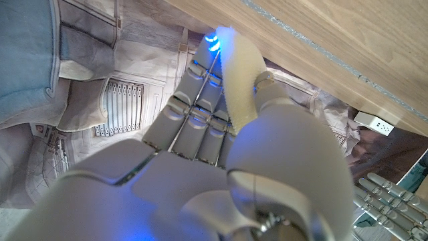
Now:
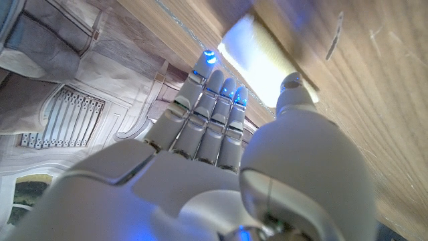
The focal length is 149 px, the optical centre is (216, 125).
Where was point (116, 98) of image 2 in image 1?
[151, 79]
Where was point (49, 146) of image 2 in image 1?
[114, 133]
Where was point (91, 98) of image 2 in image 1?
[132, 85]
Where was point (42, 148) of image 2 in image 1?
[110, 135]
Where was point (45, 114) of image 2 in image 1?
[104, 107]
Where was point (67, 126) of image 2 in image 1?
[121, 114]
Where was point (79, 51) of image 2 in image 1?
[111, 43]
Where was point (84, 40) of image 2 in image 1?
[111, 32]
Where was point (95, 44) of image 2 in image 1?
[120, 32]
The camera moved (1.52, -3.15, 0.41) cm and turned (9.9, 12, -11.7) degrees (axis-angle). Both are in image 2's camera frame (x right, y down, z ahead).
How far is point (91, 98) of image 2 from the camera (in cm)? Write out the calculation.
In image 1: (132, 85)
Lens distortion: small
Corrected for the turn = (132, 85) rotated by (-9.9, -12, 11.7) degrees = (99, 87)
Parallax in y = 87 - 98 = -11 px
Pixels from centre = 87 - 125 = -38 px
Depth = (focal length * move down - pixels from centre * move ahead) / parallax = (149 * (-3.15) - (-38) * 0.41) / (-11) = (-469.35 - (-15.58)) / (-11) = -453.77 / (-11) = 41.3 cm
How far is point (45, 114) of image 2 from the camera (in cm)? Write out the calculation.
In image 1: (104, 107)
Lens distortion: small
Corrected for the turn = (104, 107) rotated by (-9.9, -12, 11.7) degrees = (54, 102)
Parallax in y = 102 - 114 = -12 px
Pixels from centre = 102 - 125 = -23 px
Depth = (focal length * move down - pixels from centre * move ahead) / parallax = (149 * (-3.15) - (-23) * 0.41) / (-12) = (-469.35 - (-9.43)) / (-12) = -459.92 / (-12) = 38.3 cm
